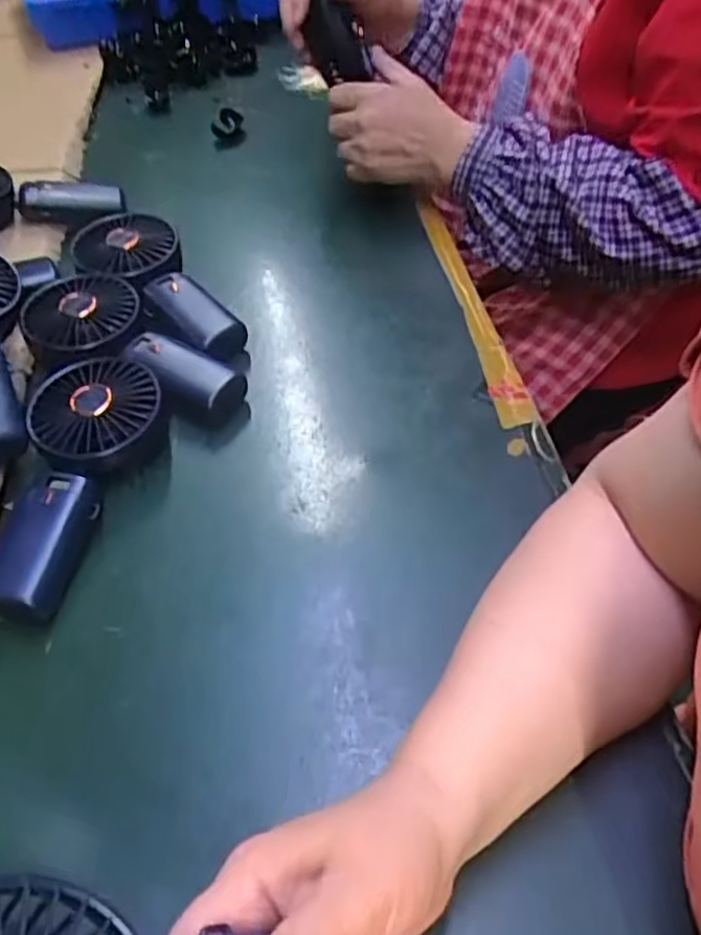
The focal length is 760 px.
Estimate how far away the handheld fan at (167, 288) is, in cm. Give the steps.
Edges: (79, 229), (246, 346)
True span: about 16.1 cm
Span in pixels = sqrt((246 - 79)^2 + (346 - 229)^2) = 204 px
Distance = focal length * true span / span in pixels = 760 * 16.1 / 204 = 60.0 cm
